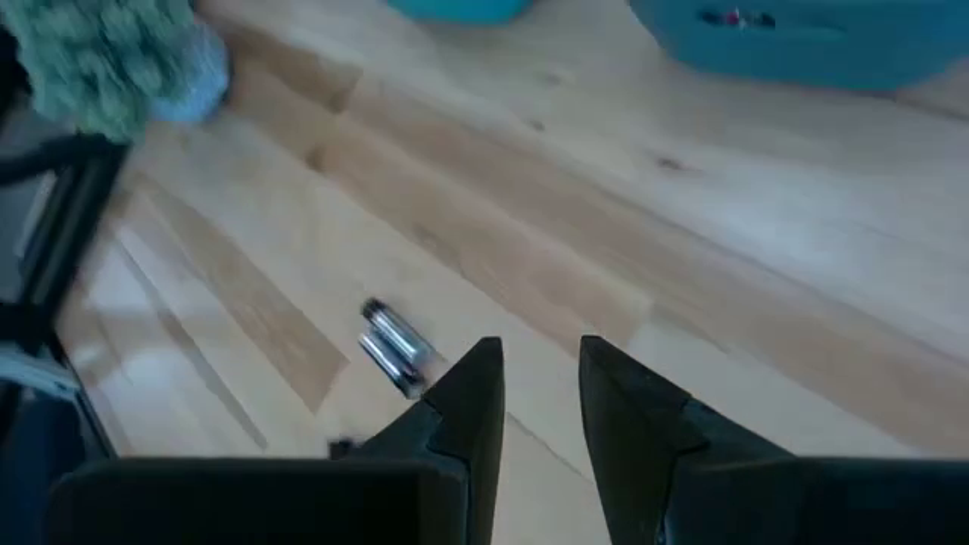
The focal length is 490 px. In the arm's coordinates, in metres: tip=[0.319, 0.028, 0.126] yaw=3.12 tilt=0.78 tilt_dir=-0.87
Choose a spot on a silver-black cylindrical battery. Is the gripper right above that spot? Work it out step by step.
Silver-black cylindrical battery: at (391, 327)
Where the gripper would land: (674, 367)
Gap right in the picture ≈ -0.164 m
Gap up in the picture ≈ 0.025 m
Picture right, in the arm's axes = (cos(yaw), sin(yaw)) = (cos(3.12), sin(3.12)) = (-1.000, 0.022)
Picture up, in the arm's axes = (-sin(yaw), cos(yaw)) = (-0.022, -1.000)
Move = gap right × picture right + gap up × picture up = -0.164 × (-1.000, 0.022) + 0.025 × (-0.022, -1.000) = (0.163, -0.029) m
Target = tip + move = (0.319, 0.028) + (0.163, -0.029) = (0.482, -0.001) m
Distance to move = √(0.163² + (-0.029)²) = 0.166 m
Lined up (within 0.02 m)? 0.166 ≥ 0.02, so no
